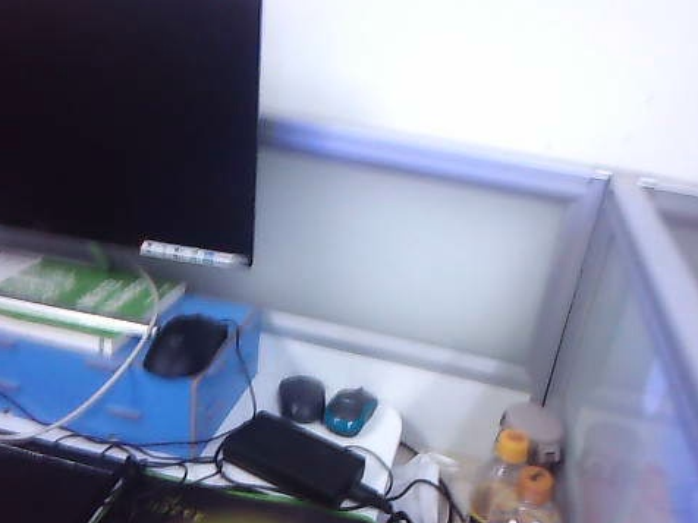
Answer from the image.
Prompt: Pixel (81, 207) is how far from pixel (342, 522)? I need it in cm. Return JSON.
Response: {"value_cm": 48}

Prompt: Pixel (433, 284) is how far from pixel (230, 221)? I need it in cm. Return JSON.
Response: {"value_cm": 27}

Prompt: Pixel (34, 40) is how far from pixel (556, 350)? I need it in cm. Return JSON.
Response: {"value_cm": 71}

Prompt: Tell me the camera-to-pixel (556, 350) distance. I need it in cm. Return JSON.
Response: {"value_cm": 84}

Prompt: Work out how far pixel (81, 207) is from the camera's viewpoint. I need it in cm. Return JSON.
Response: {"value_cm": 82}

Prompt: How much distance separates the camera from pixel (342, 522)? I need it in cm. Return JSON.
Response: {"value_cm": 72}

